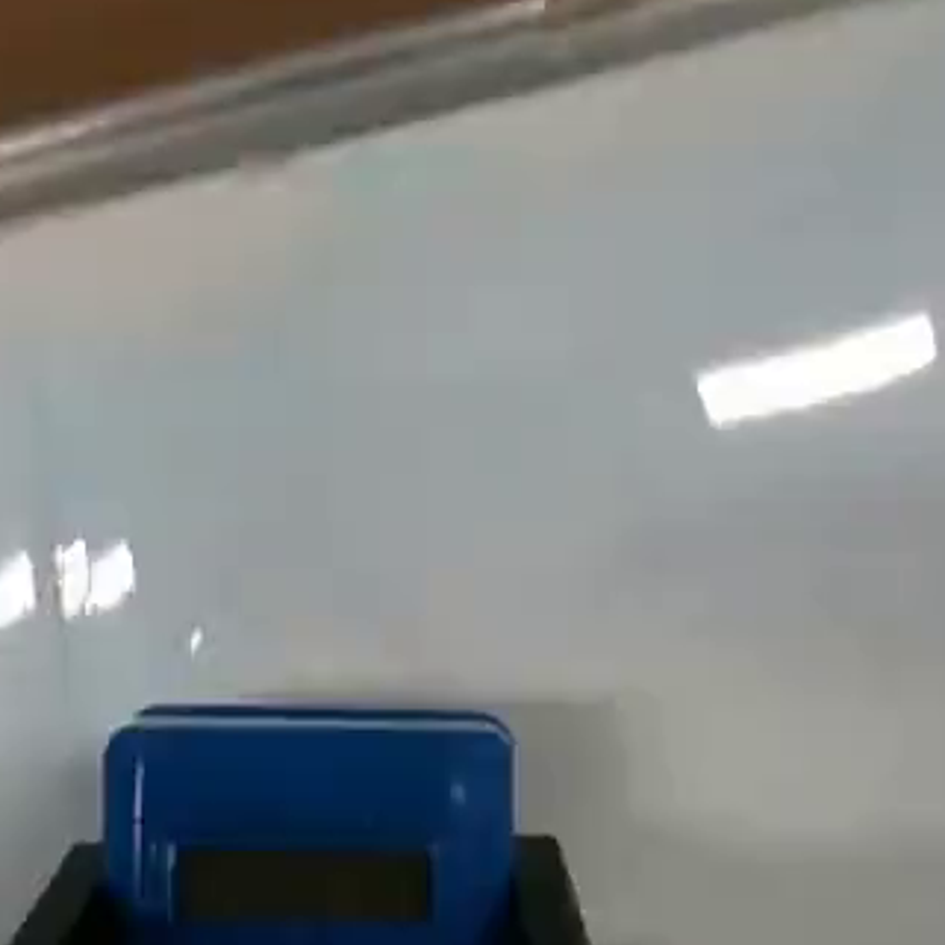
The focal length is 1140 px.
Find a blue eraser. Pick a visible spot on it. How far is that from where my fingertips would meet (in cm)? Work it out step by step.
Where the fingertips would meet: at (321, 878), depth ≈ 15.6 cm
Blue eraser: at (307, 899), depth ≈ 12.8 cm
Forward = object depth - fingertip depth = 12.8 - 15.6 = -2.8 cm
Right of the fingertips ≈ 0.0 cm
Down from the fingertips ≈ -0.7 cm
Distance = √(forward² + right² + down²) = √((-2.8)² + 0.0² + (-0.7)²) = 2.9 cm
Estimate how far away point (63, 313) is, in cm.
19.4
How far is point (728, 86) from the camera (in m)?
0.18
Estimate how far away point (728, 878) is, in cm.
17.3
